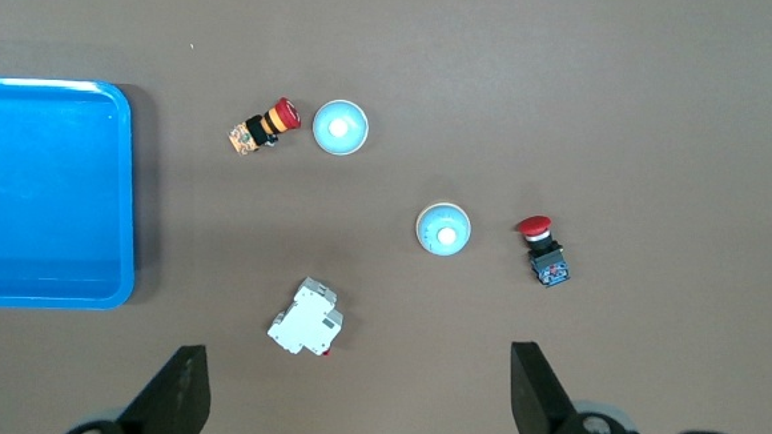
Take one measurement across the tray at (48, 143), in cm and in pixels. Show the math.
True size ≈ 25.9 cm
Edge pixels: (49, 80), (49, 306)
Size in the image = 306 - 80 = 226 px
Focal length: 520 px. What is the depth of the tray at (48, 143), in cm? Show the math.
Distance from the camera = focal length * true size / size in the image = 520 * 25.9 / 226 = 59.6 cm
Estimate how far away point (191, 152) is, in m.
0.608
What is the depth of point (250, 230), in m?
0.621
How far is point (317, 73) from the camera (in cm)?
60.2
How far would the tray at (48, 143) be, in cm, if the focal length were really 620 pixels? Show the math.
Distance from the camera = focal length * true size / size in the image = 620 * 25.9 / 226 = 71.1 cm
